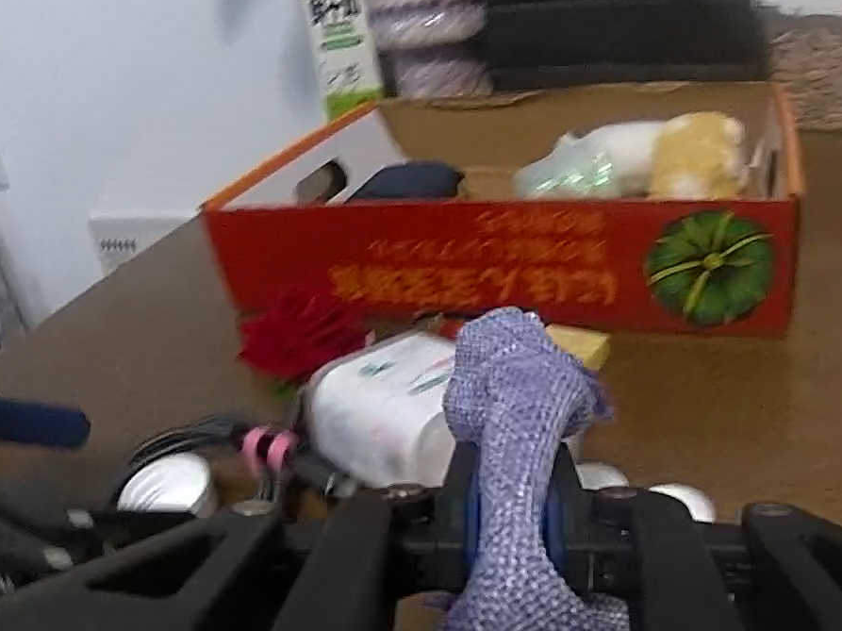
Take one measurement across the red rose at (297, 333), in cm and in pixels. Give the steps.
Physical size ≈ 5.5 cm
Endpoints: (246, 363), (347, 305)
Size in pixels = sqrt((347 - 246)^2 + (363 - 305)^2) = 116 px
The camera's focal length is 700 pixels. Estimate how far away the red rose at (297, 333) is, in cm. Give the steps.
Distance = focal length * physical size / size in pixels = 700 * 5.5 / 116 = 33.2 cm
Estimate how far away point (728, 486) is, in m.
0.240
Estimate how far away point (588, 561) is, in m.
0.093
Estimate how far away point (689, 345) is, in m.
0.321
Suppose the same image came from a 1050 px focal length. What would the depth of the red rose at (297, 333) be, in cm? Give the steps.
Distance = focal length * physical size / size in pixels = 1050 * 5.5 / 116 = 49.8 cm
